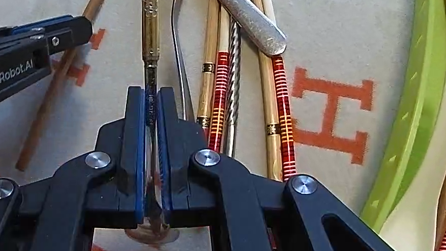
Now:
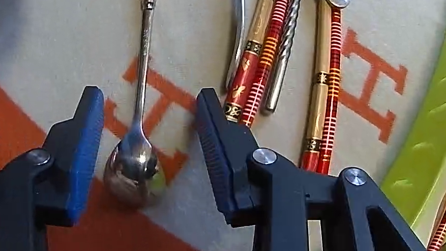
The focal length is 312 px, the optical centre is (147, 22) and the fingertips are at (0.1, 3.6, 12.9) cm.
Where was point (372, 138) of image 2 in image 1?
[344, 165]
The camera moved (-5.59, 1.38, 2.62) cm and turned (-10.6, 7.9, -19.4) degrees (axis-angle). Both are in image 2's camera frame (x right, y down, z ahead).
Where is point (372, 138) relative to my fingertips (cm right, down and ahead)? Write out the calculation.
Match in image 1: (344, 165)
Lens distortion: too large to triangulate
Depth by eye ≈ 11.5 cm
Right of the camera ≈ 11.0 cm
Down from the camera ≈ 5.7 cm
From the fingertips = (right, down, depth) - fingertips = (11.0, 5.7, 11.5) - (0.1, 3.6, 12.9) = (10.9, 2.1, -1.4) cm
If I closed now, would that point be between the fingertips? no
